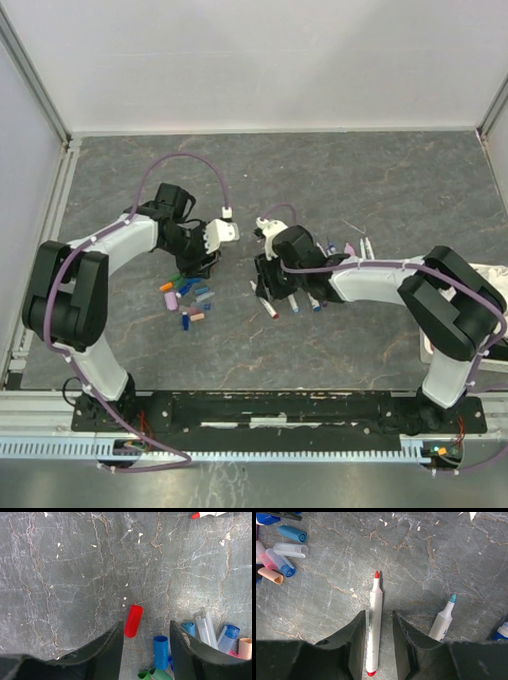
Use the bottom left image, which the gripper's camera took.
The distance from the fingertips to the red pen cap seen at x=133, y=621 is 0.017 m.
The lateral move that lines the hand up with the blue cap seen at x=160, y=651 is 0.014 m right.
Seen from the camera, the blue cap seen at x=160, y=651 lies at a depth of 0.162 m.
